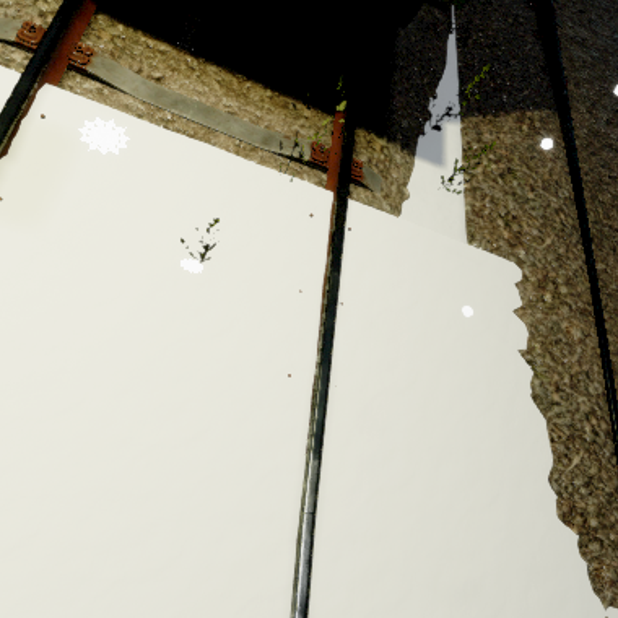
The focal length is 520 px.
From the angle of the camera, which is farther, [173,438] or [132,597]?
[173,438]

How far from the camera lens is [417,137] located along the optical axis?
496 centimetres

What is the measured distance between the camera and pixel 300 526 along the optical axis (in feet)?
8.63

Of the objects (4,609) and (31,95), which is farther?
(31,95)

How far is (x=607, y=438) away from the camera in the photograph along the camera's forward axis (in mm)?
3763

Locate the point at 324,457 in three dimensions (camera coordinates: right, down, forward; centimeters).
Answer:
(9, 87, 294)

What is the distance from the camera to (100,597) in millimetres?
2249

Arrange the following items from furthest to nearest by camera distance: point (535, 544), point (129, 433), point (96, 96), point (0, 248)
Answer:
point (96, 96) → point (535, 544) → point (0, 248) → point (129, 433)

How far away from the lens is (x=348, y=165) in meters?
4.01

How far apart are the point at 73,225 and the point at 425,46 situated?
432 centimetres

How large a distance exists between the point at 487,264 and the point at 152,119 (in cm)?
278

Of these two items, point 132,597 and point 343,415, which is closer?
point 132,597

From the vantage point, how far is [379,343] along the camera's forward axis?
3494 millimetres

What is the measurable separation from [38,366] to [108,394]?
359 millimetres

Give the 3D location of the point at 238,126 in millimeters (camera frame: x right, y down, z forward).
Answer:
(-531, -1371, 4123)

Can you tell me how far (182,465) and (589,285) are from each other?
3.79 metres

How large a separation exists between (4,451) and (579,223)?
4.93m

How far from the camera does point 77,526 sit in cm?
235

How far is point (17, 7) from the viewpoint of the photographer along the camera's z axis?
153 inches

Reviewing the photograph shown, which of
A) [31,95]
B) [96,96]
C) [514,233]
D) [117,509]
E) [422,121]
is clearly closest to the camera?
[117,509]

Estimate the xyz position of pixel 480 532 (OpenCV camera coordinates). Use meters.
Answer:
(1.06, 1.39, 3.07)

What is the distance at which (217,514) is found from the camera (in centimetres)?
259

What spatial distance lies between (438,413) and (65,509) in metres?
2.24
